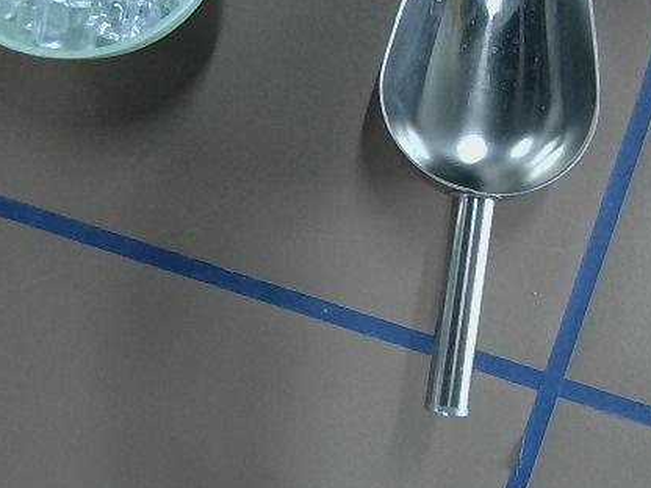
pixel column 271, row 266 camera distance ... 36.0 centimetres
pixel column 622, row 482 camera distance ... 35.9 centimetres
pixel column 489, row 329 camera distance ... 35.8 centimetres
pixel column 341, row 462 camera distance ... 36.3 centimetres
pixel column 532, row 315 camera distance ... 35.7 centimetres
pixel column 166, row 335 camera distance ... 36.3 centimetres
pixel column 27, row 271 depth from viewpoint ... 36.4 centimetres
